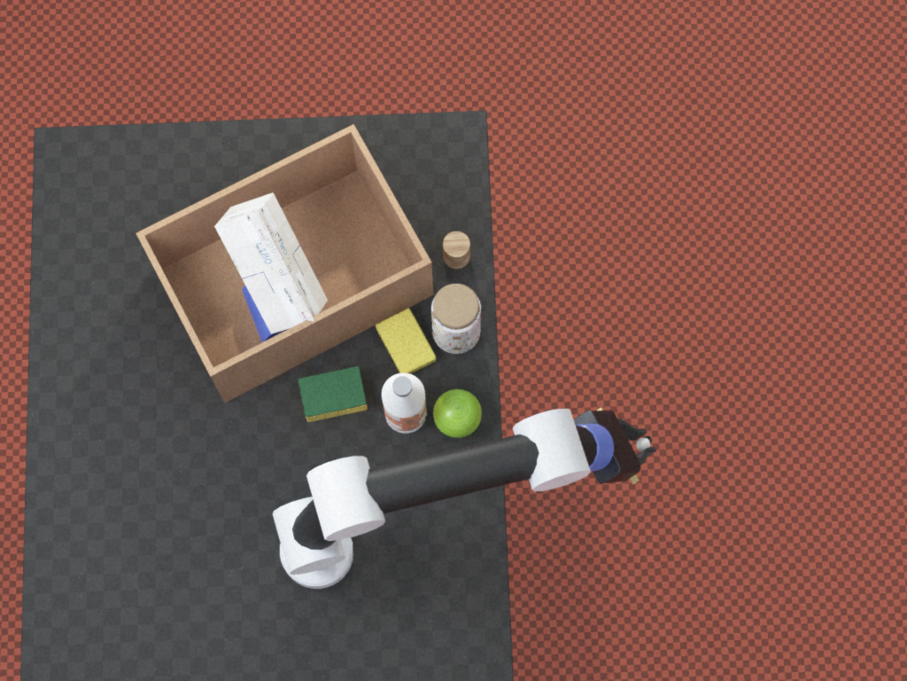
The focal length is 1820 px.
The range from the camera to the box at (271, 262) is 2.74m.
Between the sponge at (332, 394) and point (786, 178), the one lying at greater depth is point (786, 178).
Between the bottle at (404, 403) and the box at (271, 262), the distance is 0.29m.
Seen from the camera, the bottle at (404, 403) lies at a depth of 2.76m.
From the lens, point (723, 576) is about 3.70m away.
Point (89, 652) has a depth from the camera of 2.81m.
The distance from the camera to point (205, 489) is 2.88m.
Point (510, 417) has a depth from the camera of 3.80m.
